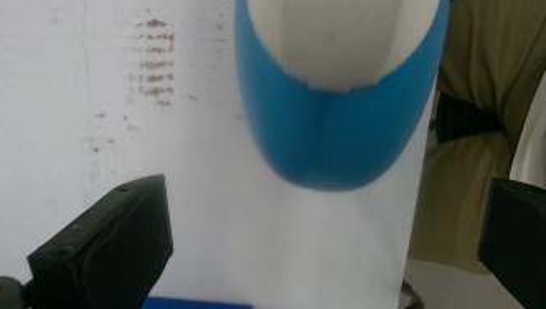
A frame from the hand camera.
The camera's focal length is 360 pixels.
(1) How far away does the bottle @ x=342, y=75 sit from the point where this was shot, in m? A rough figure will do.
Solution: 0.07 m
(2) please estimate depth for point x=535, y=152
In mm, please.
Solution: 369 mm
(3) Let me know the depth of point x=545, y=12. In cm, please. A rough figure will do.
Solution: 35 cm
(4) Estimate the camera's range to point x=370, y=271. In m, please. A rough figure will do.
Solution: 0.33 m
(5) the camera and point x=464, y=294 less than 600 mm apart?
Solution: no
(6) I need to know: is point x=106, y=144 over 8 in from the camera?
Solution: yes
